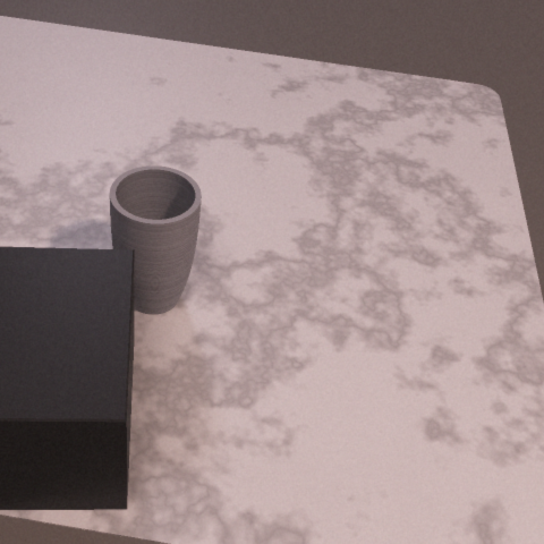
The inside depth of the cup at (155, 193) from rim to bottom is 0.067m.
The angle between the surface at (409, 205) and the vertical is 90°.
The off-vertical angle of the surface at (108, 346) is 90°.
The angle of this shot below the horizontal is 44°.
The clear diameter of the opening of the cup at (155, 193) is 0.041m.
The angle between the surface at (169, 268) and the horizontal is 86°.
